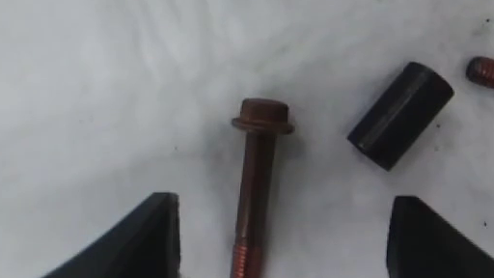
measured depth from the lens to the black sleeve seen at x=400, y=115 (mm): 154
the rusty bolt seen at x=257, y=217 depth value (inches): 6
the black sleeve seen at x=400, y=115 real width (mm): 17
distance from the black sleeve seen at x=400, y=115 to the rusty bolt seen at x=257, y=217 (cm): 6
